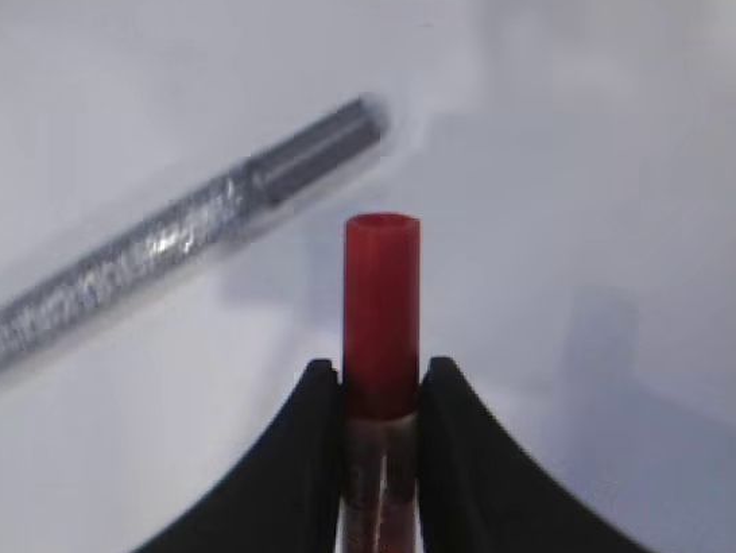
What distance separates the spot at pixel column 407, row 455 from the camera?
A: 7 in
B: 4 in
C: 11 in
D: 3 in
B
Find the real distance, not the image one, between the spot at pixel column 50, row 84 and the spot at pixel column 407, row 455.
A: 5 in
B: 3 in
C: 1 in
A
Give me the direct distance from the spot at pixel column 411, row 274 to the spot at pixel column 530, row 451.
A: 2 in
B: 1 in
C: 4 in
C
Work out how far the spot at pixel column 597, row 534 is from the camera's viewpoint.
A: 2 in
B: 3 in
B
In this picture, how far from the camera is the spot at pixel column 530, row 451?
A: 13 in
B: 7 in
B
